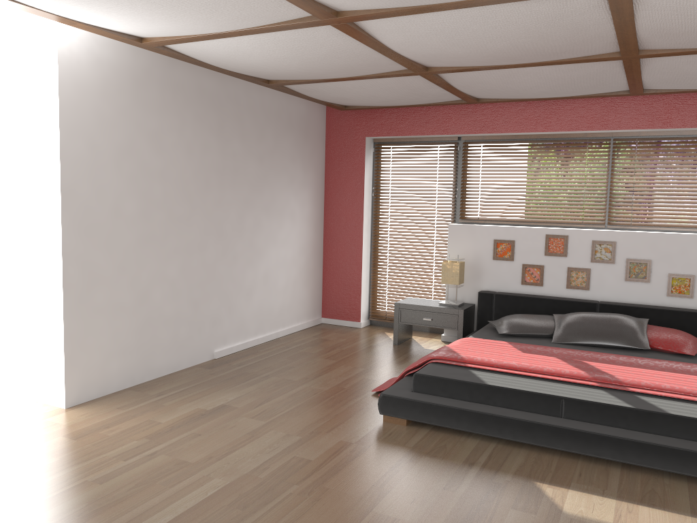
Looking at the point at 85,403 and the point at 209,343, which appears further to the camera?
the point at 209,343

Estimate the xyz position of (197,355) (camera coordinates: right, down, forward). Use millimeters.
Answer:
(-1272, 790, 5093)

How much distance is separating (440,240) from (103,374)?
362 cm

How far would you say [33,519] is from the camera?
260cm

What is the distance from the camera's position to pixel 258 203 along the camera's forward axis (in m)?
5.72

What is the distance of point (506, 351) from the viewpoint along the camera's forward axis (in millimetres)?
4359

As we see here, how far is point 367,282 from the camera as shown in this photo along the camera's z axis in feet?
22.4

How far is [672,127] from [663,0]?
2.76m

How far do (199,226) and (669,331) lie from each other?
12.6ft

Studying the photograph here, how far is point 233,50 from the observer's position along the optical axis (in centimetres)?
388

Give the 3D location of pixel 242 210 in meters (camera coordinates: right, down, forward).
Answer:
(-0.97, -0.47, 5.51)

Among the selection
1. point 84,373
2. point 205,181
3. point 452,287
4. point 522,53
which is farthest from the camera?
point 452,287

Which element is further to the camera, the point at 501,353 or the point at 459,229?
the point at 459,229

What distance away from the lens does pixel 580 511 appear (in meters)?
2.80

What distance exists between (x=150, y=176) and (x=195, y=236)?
2.21 ft

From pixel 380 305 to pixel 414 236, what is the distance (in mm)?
886

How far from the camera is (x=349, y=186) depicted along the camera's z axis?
6679 mm

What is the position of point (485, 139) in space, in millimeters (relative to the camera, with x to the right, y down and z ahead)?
(1400, -1241, 6163)

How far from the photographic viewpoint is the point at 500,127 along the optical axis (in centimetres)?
588

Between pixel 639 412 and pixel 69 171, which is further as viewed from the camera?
pixel 69 171

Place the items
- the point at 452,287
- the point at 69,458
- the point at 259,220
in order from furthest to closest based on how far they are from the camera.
the point at 452,287 → the point at 259,220 → the point at 69,458

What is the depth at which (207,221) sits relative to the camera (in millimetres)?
5086

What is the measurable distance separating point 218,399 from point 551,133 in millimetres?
3907
